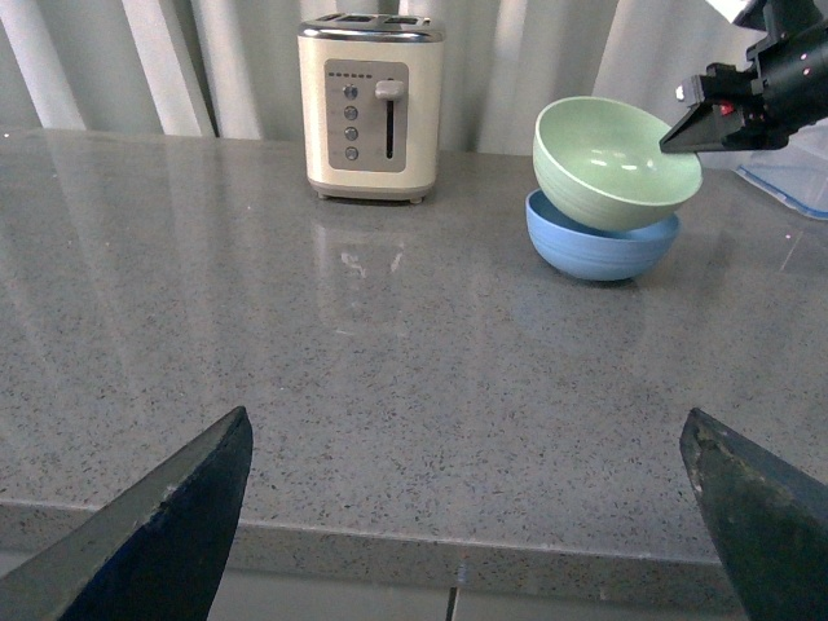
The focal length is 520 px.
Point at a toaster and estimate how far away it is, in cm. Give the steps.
Location: (369, 67)
Edges: (304, 103), (439, 110)
Size in the image = √((439 − 304)² + (110 − 103)²) = 135 px
Actual size ≈ 14.0 cm
Distance from the camera = focal length × actual size / size in the image = 520 × 14.0 / 135 = 53.9 cm
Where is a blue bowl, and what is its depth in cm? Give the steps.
Location: (585, 252)
Edges: (528, 228), (664, 254)
Size in the image = √((664 − 528)² + (254 − 228)²) = 138 px
Actual size ≈ 11.2 cm
Distance from the camera = focal length × actual size / size in the image = 520 × 11.2 / 138 = 42.2 cm
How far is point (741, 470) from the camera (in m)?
0.083
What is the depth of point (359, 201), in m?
0.611
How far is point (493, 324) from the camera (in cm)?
39.6
